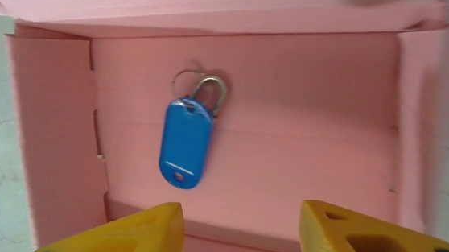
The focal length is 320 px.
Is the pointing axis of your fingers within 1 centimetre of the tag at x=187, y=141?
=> Nope.
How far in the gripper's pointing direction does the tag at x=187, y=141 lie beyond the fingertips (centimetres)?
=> Approximately 5.1 centimetres.
